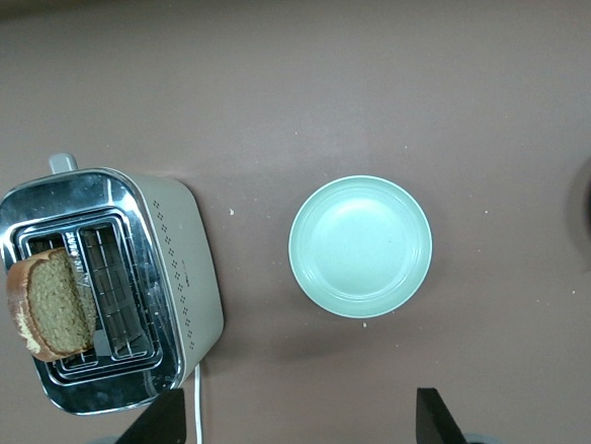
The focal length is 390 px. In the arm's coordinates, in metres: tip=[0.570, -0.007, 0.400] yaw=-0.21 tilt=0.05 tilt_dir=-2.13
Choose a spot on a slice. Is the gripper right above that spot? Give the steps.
Slice: pixel (55, 323)
Where the gripper would land: (324, 254)
Gap right in the image ≈ -0.251 m
Gap up in the image ≈ -0.033 m
Image right, in the arm's axes = (cos(yaw), sin(yaw)) = (cos(-0.21), sin(-0.21)) = (0.978, -0.208)
Image up, in the arm's axes = (-sin(yaw), cos(yaw)) = (0.208, 0.978)
Move = gap right × image right + gap up × image up = -0.251 × (0.978, -0.208) + (-0.033) × (0.208, 0.978) = (-0.252, 0.020) m
Target = tip + move = (0.570, -0.007) + (-0.252, 0.020) = (0.318, 0.013) m
Distance to move = √((-0.252)² + 0.020²) = 0.253 m
Lined up (within 0.02 m)? 0.253 ≥ 0.02, so no
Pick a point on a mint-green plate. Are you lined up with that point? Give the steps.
Mint-green plate: pixel (360, 233)
Where the gripper would land: (324, 254)
Gap right in the image ≈ 0.051 m
Gap up in the image ≈ 0.028 m
Image right, in the arm's axes = (cos(yaw), sin(yaw)) = (cos(-0.21), sin(-0.21)) = (0.978, -0.208)
Image up, in the arm's axes = (-sin(yaw), cos(yaw)) = (0.208, 0.978)
Move = gap right × image right + gap up × image up = 0.051 × (0.978, -0.208) + 0.028 × (0.208, 0.978) = (0.056, 0.017) m
Target = tip + move = (0.570, -0.007) + (0.056, 0.017) = (0.626, 0.010) m
Distance to move = √(0.056² + 0.017²) = 0.059 m
Lined up (within 0.02 m)? 0.059 ≥ 0.02, so no
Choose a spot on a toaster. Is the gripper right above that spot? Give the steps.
Toaster: pixel (129, 230)
Where the gripper would land: (324, 254)
Gap right in the image ≈ -0.186 m
Gap up in the image ≈ 0.052 m
Image right, in the arm's axes = (cos(yaw), sin(yaw)) = (cos(-0.21), sin(-0.21)) = (0.978, -0.208)
Image up, in the arm's axes = (-sin(yaw), cos(yaw)) = (0.208, 0.978)
Move = gap right × image right + gap up × image up = -0.186 × (0.978, -0.208) + 0.052 × (0.208, 0.978) = (-0.171, 0.090) m
Target = tip + move = (0.570, -0.007) + (-0.171, 0.090) = (0.399, 0.083) m
Distance to move = √((-0.171)² + 0.090²) = 0.193 m
Lined up (within 0.02 m)? 0.193 ≥ 0.02, so no
